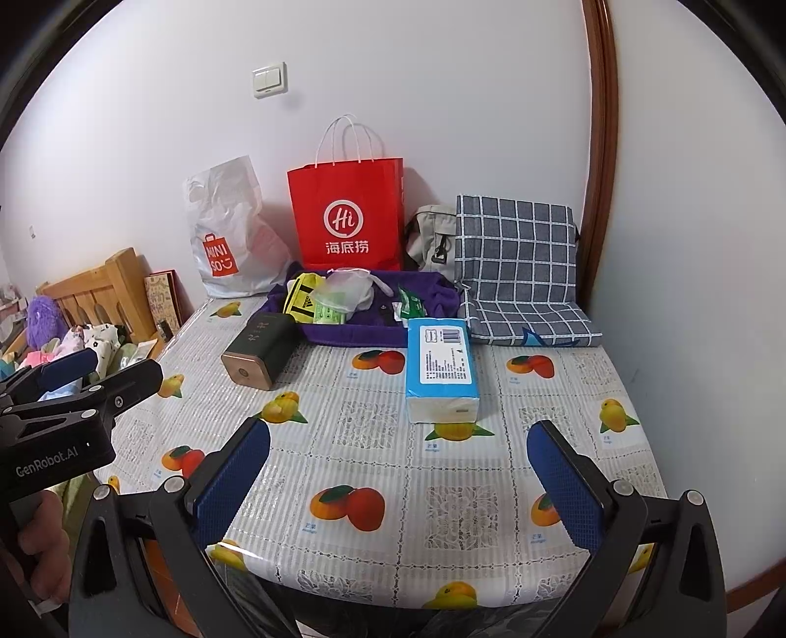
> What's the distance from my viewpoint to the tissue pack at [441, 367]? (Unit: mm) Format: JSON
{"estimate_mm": 384}
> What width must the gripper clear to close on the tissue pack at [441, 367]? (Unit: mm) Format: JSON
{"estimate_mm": 90}
